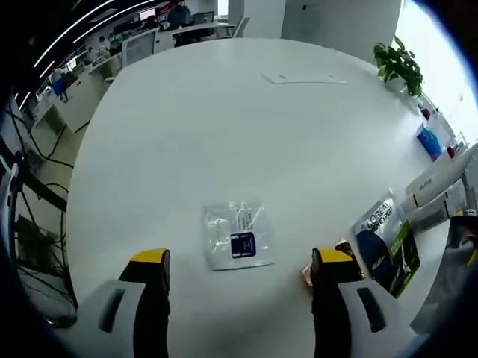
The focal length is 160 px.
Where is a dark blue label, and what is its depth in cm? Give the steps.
Position in the image: (238, 235)
Endpoints: (230, 246), (255, 243)
Apparent size = sqrt((255 - 230)^2 + (246 - 243)^2) = 25 px
Actual size: about 2.3 cm
Distance from the camera = focal length * actual size / apparent size = 160 * 2.3 / 25 = 14.7 cm
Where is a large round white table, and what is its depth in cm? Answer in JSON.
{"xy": [224, 133], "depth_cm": 20.3}
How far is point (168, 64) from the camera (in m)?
0.37
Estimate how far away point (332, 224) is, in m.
0.14
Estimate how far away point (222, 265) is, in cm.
12.6
